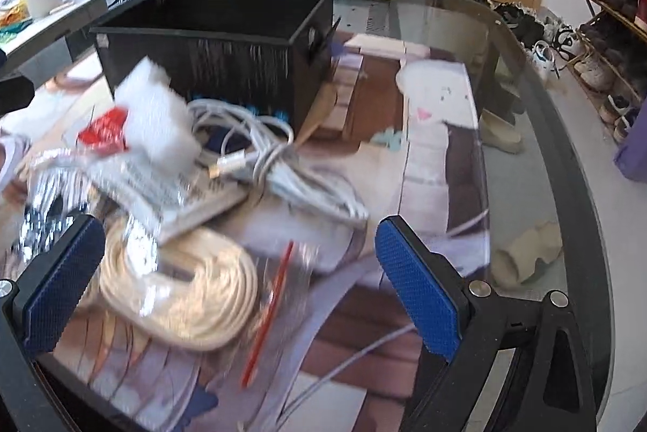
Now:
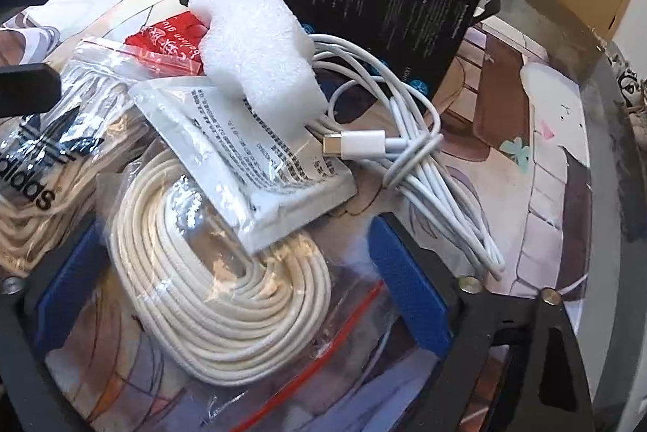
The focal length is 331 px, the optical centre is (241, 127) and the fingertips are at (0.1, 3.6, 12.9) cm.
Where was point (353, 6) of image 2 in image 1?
[220, 76]
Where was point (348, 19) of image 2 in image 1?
[220, 85]
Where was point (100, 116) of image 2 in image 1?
[77, 194]
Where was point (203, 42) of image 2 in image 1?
[124, 127]
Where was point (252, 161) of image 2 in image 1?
[167, 195]
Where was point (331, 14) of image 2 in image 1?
[209, 85]
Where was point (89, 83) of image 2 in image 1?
[58, 178]
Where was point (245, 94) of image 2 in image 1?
[148, 154]
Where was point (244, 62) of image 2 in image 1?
[146, 134]
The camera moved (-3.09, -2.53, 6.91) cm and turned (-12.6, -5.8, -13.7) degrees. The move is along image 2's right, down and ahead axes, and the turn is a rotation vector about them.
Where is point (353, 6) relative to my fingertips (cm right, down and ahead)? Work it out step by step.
Same point in image 1: (220, 76)
Lens distortion: too large to triangulate
Estimated depth: about 14.1 cm
Right of the camera: about 5.3 cm
Down from the camera: about -5.7 cm
From the fingertips = (right, down, depth) - fingertips = (5.3, -5.7, 14.1) - (0.1, 3.6, 12.9) = (5.2, -9.3, 1.2) cm
Would the fingertips close on that exact spot? no
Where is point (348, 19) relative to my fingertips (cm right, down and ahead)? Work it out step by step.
Same point in image 1: (220, 85)
Lens distortion: too large to triangulate
Estimated depth: about 14.8 cm
Right of the camera: about 5.2 cm
Down from the camera: about -5.2 cm
From the fingertips = (right, down, depth) - fingertips = (5.2, -5.2, 14.8) - (0.1, 3.6, 12.9) = (5.1, -8.8, 1.9) cm
Would the fingertips close on that exact spot? no
